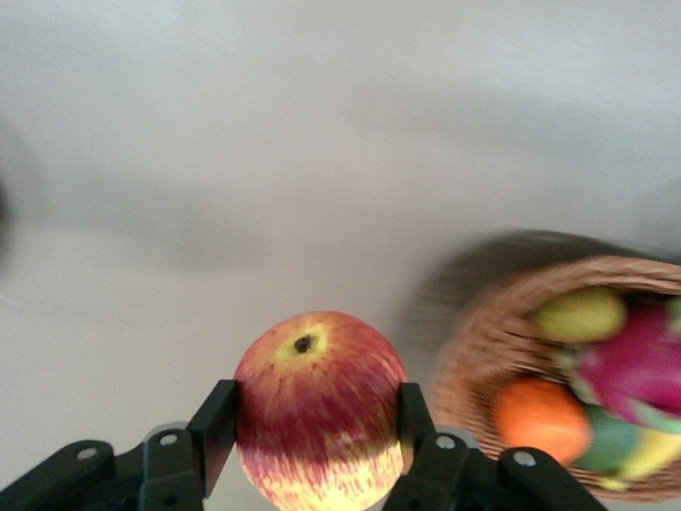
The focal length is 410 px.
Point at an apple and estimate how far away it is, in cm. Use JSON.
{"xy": [320, 378], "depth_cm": 13.3}
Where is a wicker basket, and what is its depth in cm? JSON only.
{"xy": [495, 346], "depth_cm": 35.2}
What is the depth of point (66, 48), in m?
0.281
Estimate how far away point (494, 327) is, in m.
0.316
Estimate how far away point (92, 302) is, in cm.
36.7
